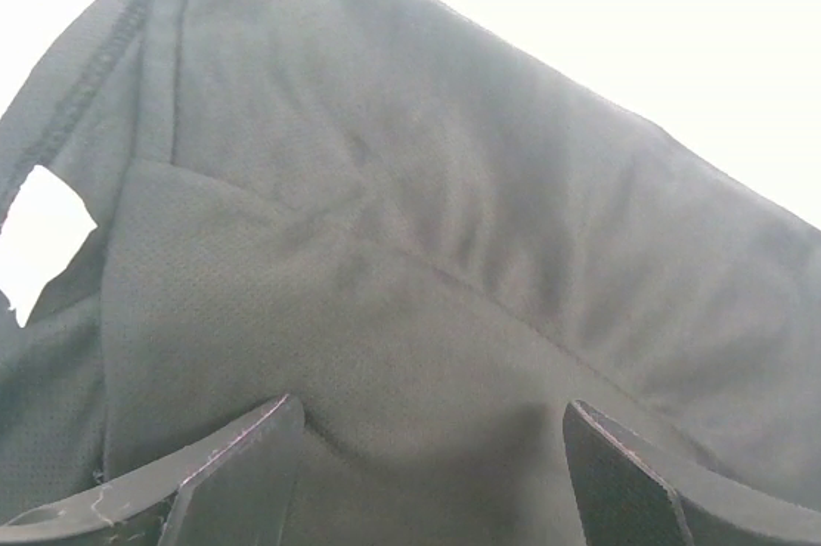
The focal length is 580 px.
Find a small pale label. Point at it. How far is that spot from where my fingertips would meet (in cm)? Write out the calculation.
Where the fingertips would meet: pixel (427, 412), depth ≈ 14.9 cm
Small pale label: pixel (49, 225), depth ≈ 13.8 cm
Ahead = object depth − fingertip depth = 13.8 − 14.9 = -1.1 cm
Right of the fingertips ≈ -9.1 cm
Down from the fingertips ≈ -4.6 cm
Total distance = √(ahead² + right² + down²) = √((-1.1)² + (-9.1)² + (-4.6)²) = 10.3 cm
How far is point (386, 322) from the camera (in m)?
0.160
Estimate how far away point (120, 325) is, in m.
0.135
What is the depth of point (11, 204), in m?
0.136
